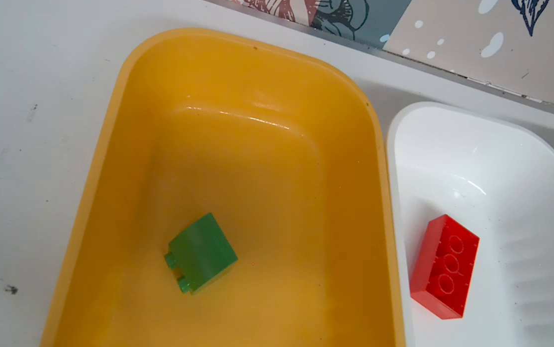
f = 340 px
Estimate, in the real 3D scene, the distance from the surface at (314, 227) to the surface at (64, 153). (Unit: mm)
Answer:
182 mm
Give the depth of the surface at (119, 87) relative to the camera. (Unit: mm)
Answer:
179 mm
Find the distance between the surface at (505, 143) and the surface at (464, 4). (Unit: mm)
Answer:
157 mm
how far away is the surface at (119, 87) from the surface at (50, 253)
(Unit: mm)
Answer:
103 mm
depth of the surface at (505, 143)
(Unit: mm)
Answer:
280 mm
